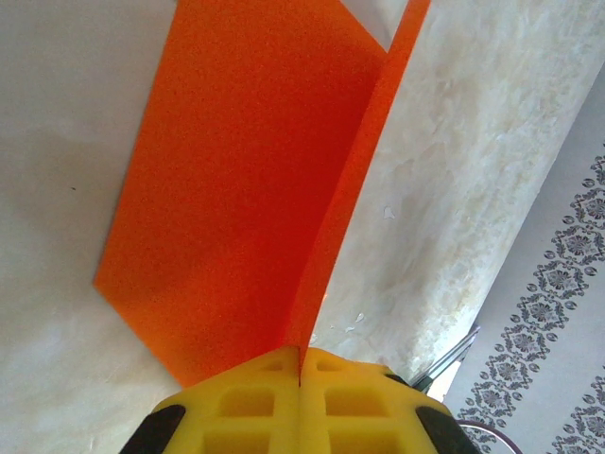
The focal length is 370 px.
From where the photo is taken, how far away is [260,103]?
0.107m

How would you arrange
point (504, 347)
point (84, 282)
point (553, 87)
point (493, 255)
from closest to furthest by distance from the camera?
point (84, 282)
point (553, 87)
point (493, 255)
point (504, 347)

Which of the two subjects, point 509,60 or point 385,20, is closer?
point 385,20

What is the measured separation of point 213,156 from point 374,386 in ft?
0.232

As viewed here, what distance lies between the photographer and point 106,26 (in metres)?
0.073

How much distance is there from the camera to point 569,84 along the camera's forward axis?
0.385 m

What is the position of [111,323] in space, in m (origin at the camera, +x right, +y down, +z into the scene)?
(-0.052, 0.026, 0.103)

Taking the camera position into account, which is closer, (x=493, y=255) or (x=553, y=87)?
(x=553, y=87)

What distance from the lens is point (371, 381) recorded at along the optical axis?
72 mm

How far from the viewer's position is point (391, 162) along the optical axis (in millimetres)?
179

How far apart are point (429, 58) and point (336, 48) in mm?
68

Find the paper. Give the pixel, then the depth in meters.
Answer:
(250, 170), 0.114 meters

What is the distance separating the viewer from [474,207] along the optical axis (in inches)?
12.47

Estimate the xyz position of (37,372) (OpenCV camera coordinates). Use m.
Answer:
(-0.066, 0.036, 0.093)

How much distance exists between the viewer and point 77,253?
0.088 m

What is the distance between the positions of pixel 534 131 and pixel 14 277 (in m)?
0.422

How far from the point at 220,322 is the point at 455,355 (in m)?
0.559

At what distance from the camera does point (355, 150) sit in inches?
5.35
